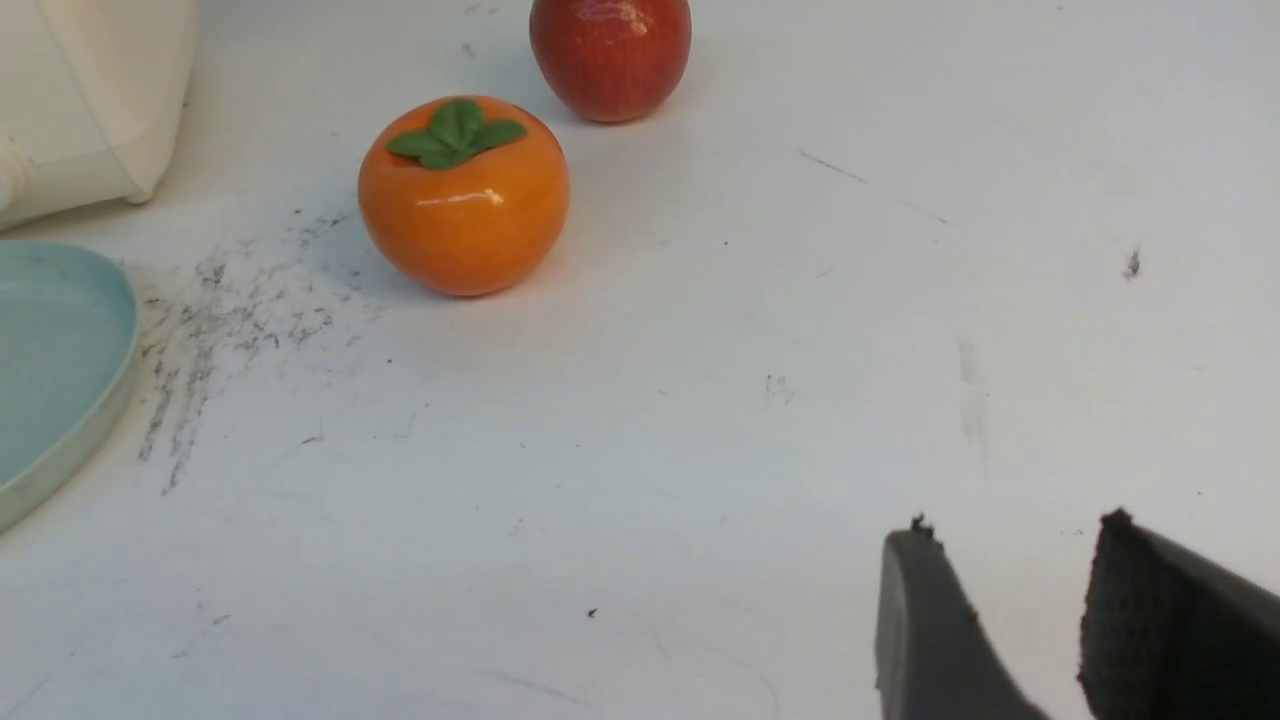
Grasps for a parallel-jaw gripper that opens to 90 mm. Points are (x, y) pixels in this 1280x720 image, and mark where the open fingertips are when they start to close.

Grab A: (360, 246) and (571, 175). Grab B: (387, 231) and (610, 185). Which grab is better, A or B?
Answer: A

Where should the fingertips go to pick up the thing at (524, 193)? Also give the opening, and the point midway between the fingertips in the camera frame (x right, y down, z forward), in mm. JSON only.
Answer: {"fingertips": [[356, 232], [579, 185]], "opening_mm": 90, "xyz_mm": [-76, -68, 364]}

